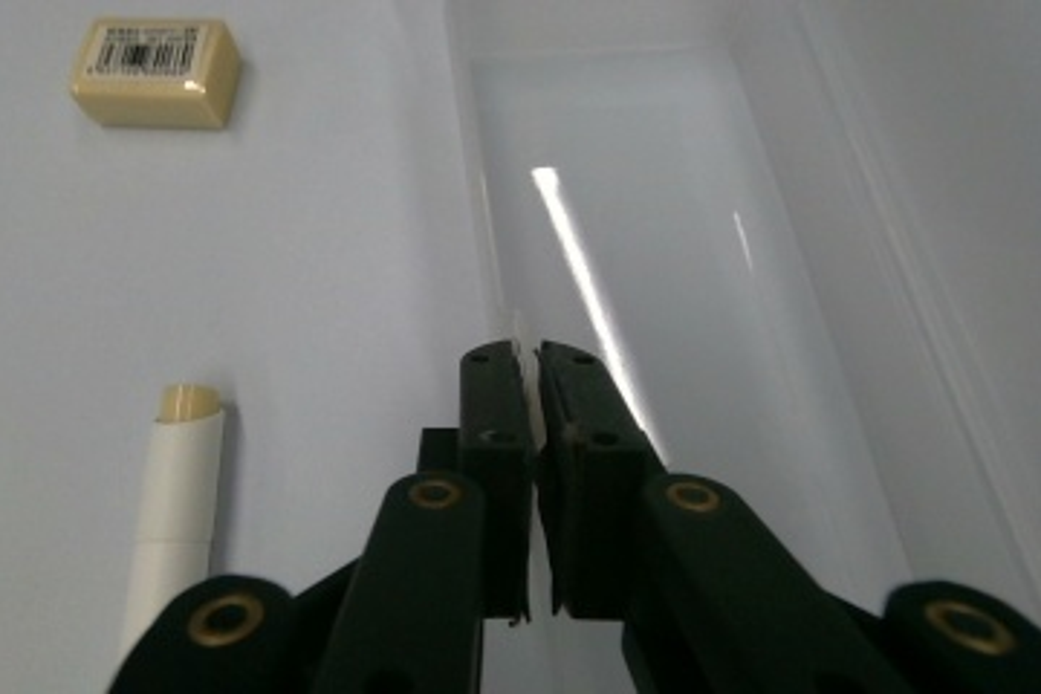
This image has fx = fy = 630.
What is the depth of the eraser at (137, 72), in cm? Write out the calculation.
True size ≈ 3.6 cm
Edge pixels: (74, 70), (238, 77)
Size in pixels = √((238 - 74)² + (77 - 70)²) = 164 px
Distance = focal length × true size / size in pixels = 630 × 3.6 / 164 = 13.8 cm
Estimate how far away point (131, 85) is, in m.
0.141
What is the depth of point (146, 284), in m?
0.137
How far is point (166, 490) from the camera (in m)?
0.110
